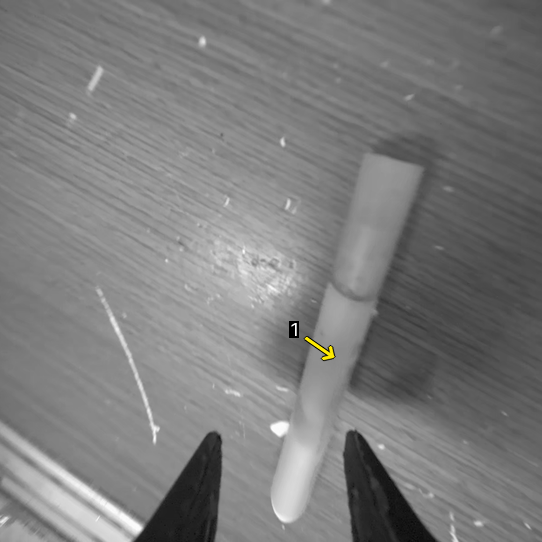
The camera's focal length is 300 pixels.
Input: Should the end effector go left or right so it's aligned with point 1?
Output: right
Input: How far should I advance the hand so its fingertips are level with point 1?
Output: 9 millimetres
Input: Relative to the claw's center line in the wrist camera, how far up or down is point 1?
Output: up: 25 millimetres
